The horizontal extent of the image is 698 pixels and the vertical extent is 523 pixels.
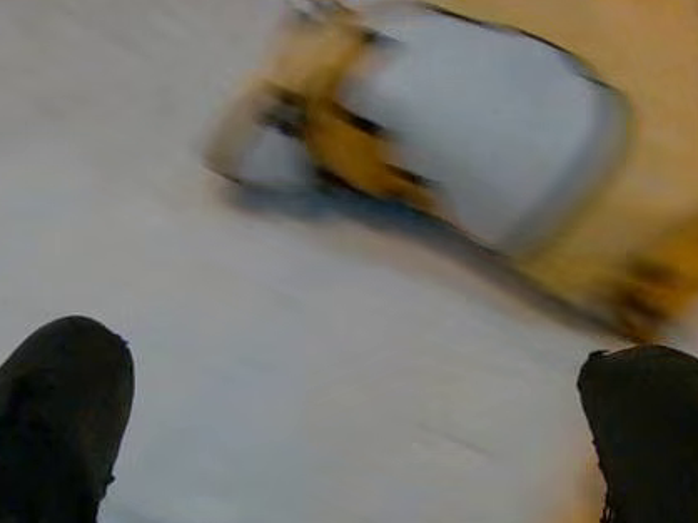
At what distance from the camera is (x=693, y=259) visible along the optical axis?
0.790ft

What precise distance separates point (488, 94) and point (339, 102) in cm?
6.2

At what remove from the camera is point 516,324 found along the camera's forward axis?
0.834 ft

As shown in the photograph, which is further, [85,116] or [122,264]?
[85,116]

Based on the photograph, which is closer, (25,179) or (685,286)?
(685,286)

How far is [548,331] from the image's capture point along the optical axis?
9.87 inches

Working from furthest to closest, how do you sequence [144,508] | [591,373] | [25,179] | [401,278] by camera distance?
[25,179]
[401,278]
[144,508]
[591,373]

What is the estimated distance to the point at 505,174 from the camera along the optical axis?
26.4cm

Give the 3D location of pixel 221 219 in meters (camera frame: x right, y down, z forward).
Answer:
(-0.061, -0.019, 0.321)

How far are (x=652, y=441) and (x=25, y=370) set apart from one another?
7.7 centimetres

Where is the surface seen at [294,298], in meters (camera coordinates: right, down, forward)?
(-0.022, 0.016, 0.276)

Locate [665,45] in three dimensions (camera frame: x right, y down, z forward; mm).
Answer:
(126, -85, 282)

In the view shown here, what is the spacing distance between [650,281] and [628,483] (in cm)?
17.3

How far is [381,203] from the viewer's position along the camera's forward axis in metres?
0.315

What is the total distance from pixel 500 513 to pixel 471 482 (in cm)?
1.3

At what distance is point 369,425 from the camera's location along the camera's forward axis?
0.233 meters

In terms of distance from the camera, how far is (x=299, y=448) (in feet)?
0.755

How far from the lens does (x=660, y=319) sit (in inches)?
9.49

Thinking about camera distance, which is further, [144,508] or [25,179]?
[25,179]

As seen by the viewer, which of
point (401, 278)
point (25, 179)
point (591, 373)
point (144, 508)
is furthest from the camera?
point (25, 179)

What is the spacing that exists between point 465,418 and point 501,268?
0.240 feet

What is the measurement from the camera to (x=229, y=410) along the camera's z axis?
0.793 feet

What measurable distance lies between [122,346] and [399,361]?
6.26 inches
